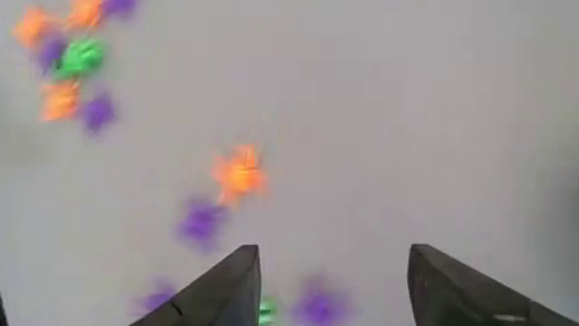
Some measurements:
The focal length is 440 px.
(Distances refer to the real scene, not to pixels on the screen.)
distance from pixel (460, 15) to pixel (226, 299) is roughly 0.22 m
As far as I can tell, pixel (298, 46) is 0.26 m from the camera.
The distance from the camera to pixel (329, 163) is 0.24 m.
